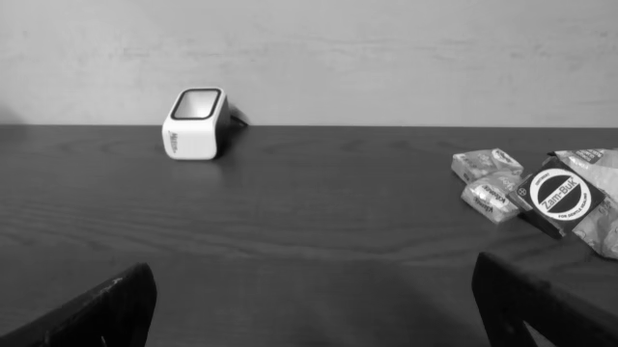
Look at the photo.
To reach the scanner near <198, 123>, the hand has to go left.
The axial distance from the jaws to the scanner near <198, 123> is 15.5 inches.
